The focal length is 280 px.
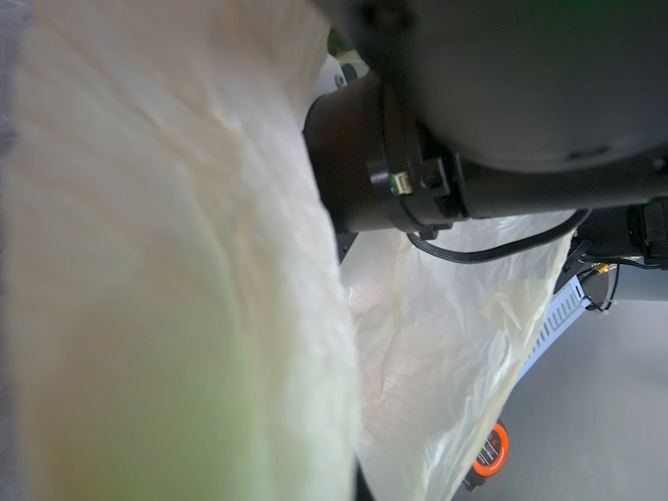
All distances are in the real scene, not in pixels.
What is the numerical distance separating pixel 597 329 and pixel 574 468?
0.567ft

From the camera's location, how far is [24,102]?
0.176m

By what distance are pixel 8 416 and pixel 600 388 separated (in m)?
0.623

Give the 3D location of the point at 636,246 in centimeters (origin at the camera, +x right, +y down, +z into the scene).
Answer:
(35.2, -0.5, 34.0)

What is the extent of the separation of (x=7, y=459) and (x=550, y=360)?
51.8cm

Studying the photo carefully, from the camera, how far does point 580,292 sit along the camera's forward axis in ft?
1.319

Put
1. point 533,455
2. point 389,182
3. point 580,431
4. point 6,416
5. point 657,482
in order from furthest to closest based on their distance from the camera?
point 657,482
point 580,431
point 533,455
point 6,416
point 389,182

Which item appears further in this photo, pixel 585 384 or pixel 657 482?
pixel 657 482

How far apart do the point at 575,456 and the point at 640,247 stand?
0.253 meters

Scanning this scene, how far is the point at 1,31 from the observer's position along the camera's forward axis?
181 millimetres

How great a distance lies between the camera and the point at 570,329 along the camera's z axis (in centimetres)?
38.9

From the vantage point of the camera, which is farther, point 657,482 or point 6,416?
point 657,482

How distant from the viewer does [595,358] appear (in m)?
0.405

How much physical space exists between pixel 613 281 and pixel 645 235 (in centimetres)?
12.9

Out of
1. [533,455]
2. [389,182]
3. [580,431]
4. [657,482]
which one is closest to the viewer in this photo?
[389,182]

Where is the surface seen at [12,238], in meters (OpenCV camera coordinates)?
(-0.205, -0.007, 0.171)

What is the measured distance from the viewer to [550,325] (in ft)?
1.226

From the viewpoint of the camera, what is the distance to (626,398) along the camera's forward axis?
424 mm

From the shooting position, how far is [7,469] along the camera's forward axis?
0.169m

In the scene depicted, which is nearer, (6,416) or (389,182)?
(389,182)

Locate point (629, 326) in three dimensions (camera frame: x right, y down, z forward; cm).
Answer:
(44.7, 10.7, 44.4)

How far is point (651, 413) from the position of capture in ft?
1.455
